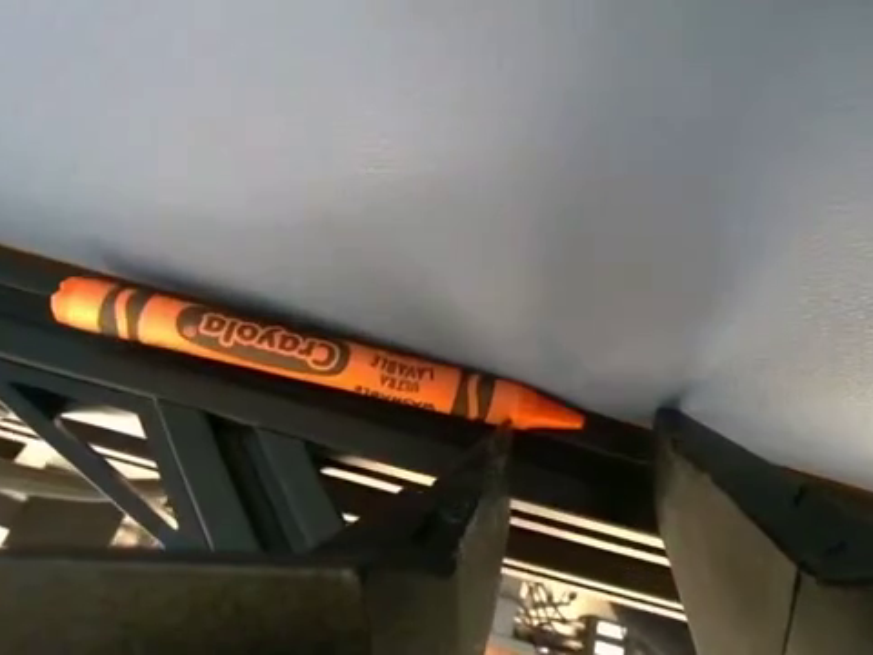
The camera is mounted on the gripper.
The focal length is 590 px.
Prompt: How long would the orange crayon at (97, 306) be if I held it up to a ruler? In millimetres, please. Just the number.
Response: 98

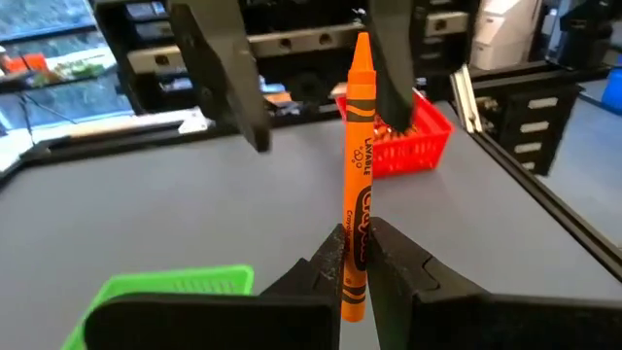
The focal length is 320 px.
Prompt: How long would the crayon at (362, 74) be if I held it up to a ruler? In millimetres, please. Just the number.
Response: 87

